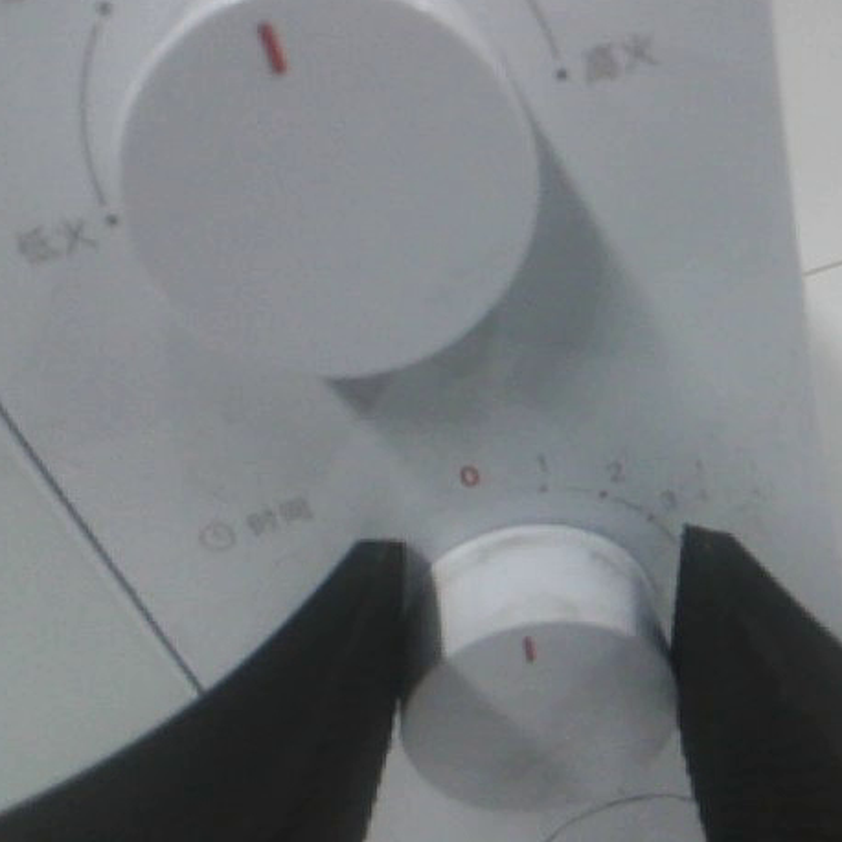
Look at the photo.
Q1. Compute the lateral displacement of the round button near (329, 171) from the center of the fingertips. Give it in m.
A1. left by 0.018

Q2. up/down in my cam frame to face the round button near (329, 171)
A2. up

